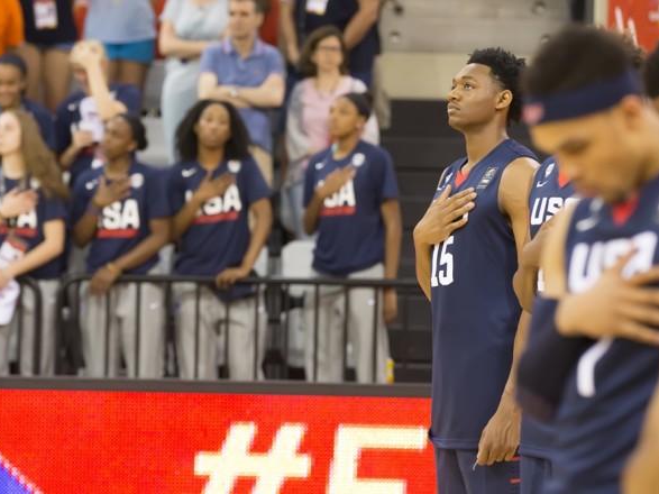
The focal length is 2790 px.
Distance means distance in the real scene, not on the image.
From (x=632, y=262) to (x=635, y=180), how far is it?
0.18m

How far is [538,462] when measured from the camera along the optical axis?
9.85 m

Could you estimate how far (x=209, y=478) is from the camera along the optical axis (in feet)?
47.2

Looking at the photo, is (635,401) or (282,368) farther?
(282,368)

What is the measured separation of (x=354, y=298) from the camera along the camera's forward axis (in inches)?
673

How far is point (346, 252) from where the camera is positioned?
17516mm

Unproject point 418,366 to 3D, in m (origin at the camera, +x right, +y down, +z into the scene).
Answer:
(0.59, 0.79, 18.49)

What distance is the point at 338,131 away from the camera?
17.9m

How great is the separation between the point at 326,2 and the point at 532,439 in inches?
457

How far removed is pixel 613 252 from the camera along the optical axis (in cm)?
610

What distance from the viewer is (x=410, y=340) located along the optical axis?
61.6ft

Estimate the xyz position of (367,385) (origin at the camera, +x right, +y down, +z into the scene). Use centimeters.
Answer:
(20, 73, 1469)

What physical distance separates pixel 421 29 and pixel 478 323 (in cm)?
1513

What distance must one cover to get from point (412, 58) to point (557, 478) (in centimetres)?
1849

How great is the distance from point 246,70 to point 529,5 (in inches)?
255

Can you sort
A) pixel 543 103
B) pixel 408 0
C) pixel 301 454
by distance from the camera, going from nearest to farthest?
pixel 543 103 < pixel 301 454 < pixel 408 0

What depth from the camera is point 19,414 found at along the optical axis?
1470 centimetres

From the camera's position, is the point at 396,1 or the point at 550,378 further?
the point at 396,1

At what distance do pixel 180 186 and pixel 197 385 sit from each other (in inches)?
132

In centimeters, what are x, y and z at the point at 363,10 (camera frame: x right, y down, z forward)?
(25, -176, 2084)

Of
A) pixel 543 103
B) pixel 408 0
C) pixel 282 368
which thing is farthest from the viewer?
pixel 408 0

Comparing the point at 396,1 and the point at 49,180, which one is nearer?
the point at 49,180

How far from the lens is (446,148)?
22.4 metres
